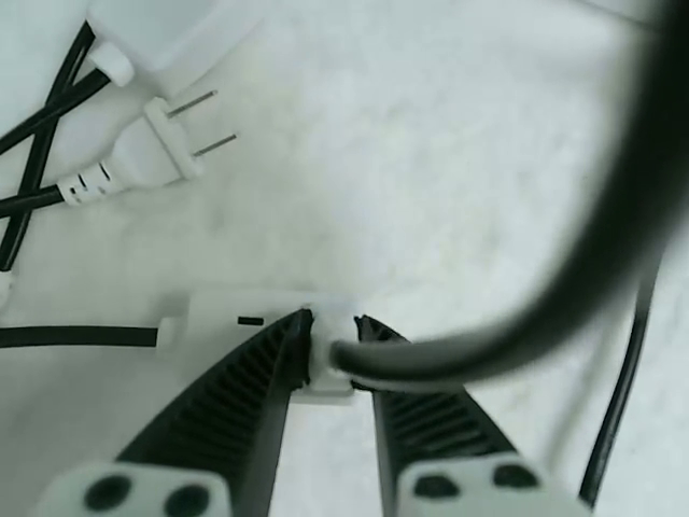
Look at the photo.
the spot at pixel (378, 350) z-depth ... 11cm
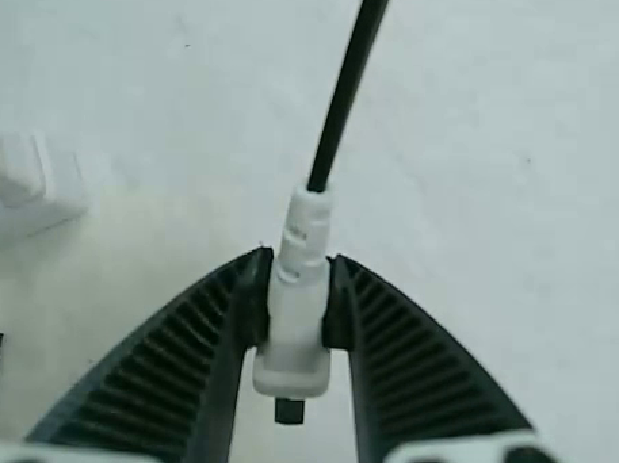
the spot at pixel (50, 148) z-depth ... 21cm
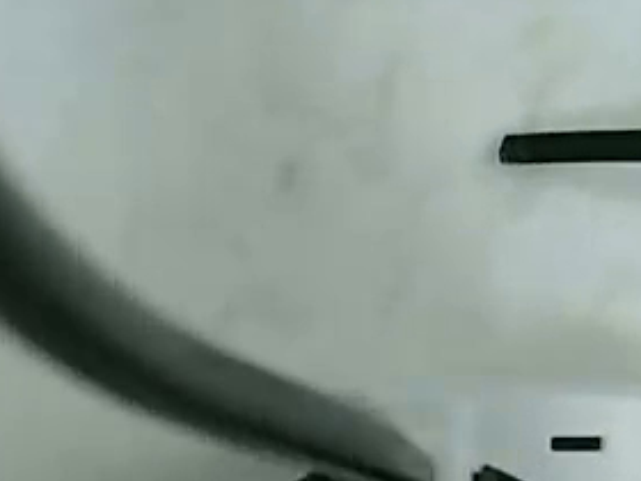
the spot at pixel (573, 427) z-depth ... 14cm
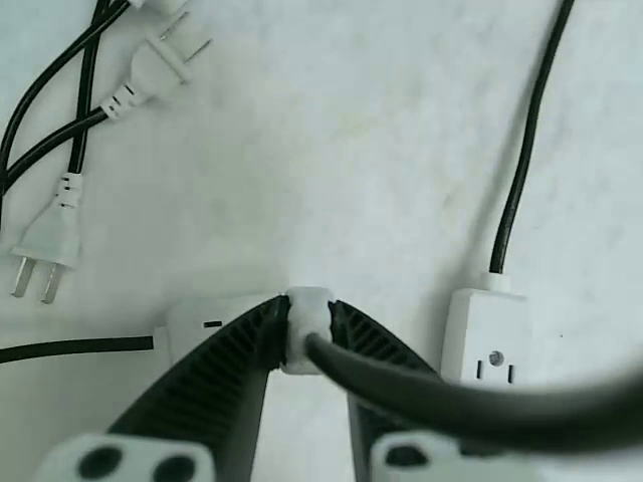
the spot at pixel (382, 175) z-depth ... 20cm
